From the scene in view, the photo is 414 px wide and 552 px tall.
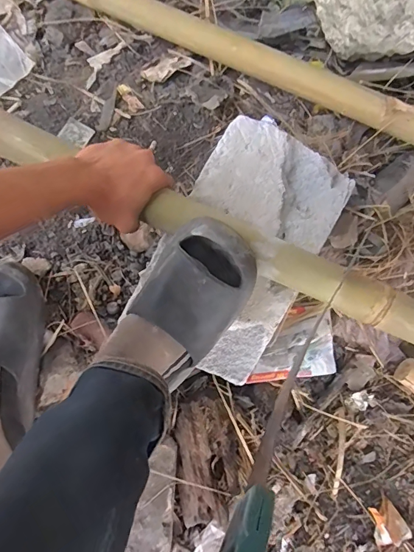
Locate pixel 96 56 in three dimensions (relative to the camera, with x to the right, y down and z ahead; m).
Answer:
(-0.186, -0.369, 0.723)

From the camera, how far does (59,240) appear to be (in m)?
0.670

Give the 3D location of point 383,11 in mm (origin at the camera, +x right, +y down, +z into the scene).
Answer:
(280, -418, 669)

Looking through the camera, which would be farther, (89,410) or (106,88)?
(106,88)

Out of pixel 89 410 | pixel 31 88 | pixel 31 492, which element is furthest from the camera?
pixel 31 88

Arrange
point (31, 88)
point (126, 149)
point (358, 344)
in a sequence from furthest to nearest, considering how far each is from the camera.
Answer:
point (31, 88)
point (358, 344)
point (126, 149)

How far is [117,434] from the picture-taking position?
0.999ft

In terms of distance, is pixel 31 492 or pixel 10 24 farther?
pixel 10 24

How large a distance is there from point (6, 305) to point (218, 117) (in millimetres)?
435

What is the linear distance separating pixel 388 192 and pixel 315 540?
54.5 cm

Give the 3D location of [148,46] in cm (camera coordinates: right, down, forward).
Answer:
(-10.0, -39.6, 73.9)

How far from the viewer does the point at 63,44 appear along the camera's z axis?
0.721 metres

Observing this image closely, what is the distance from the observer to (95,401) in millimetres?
323

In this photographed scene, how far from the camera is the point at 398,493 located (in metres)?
0.618

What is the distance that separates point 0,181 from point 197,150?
37.2cm

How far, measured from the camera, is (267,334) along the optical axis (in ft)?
1.817

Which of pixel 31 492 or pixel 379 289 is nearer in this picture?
pixel 31 492

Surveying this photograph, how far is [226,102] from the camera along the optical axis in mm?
691

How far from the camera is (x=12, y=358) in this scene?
0.572m

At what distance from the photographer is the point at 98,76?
71.5 centimetres

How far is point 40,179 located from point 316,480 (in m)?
0.553

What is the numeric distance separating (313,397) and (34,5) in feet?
2.617

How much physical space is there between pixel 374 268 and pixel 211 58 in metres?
0.445
